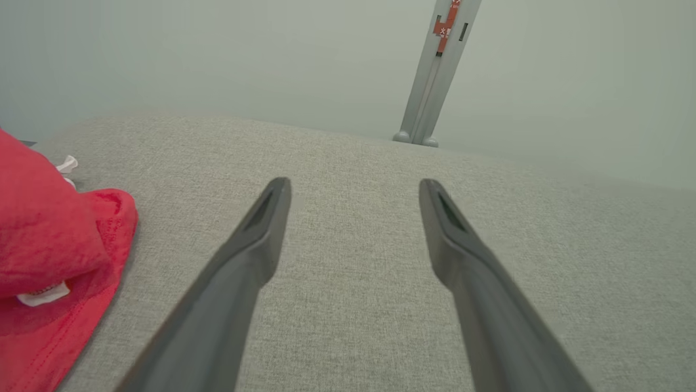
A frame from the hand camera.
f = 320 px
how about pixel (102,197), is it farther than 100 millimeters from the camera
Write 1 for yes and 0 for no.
1

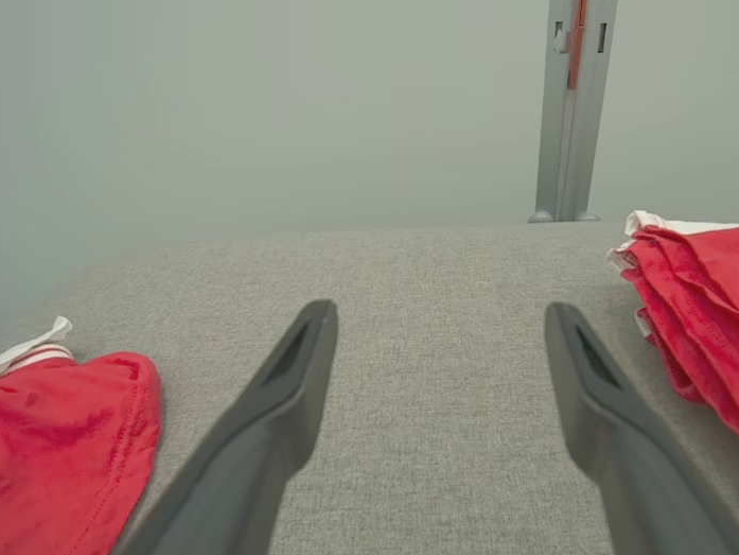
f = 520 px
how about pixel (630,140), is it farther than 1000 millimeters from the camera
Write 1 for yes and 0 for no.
0

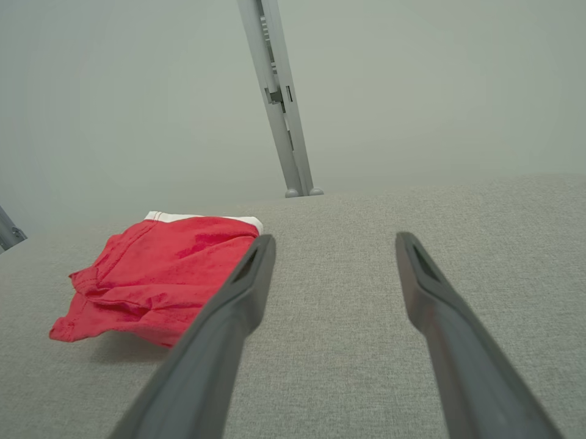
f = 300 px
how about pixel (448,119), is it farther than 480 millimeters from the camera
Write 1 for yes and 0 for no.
1

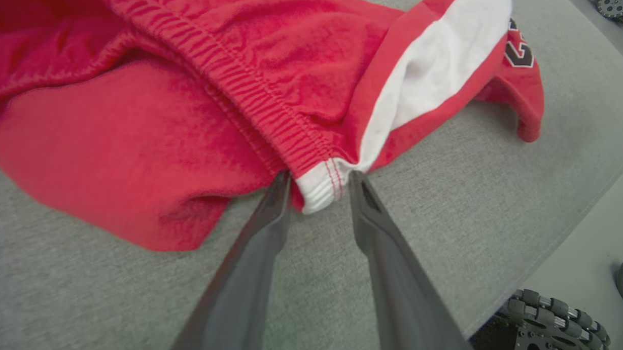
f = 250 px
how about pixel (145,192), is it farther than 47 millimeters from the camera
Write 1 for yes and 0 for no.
1

